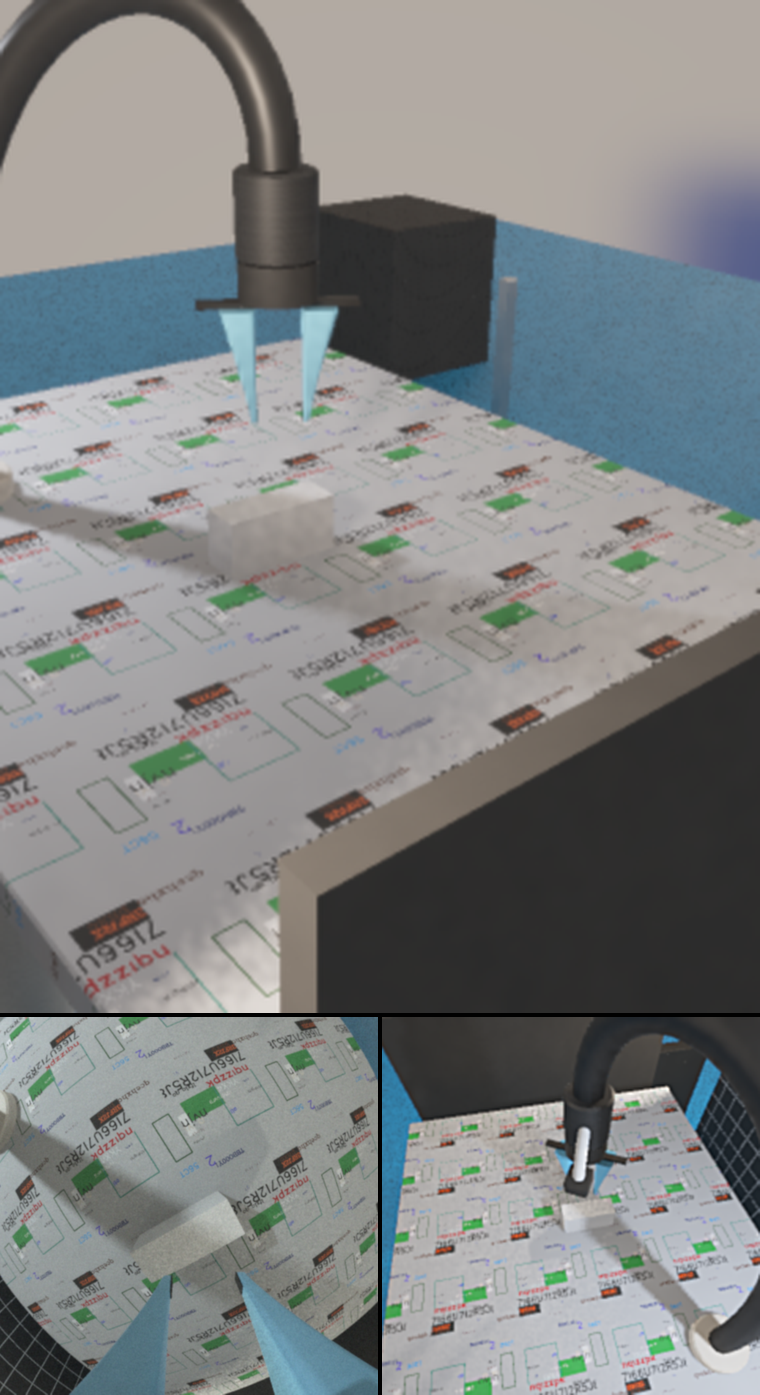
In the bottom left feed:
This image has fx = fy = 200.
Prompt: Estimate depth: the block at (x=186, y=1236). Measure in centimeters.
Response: Approx. 17.8 centimeters

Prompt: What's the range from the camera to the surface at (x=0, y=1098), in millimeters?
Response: Approx. 162 millimeters

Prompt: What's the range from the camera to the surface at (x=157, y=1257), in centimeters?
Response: Approx. 18.1 centimeters

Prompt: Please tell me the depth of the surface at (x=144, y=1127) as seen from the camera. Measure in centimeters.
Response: Approx. 20.3 centimeters

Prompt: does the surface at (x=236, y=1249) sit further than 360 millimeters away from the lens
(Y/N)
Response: N

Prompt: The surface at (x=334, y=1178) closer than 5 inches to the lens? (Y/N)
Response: N

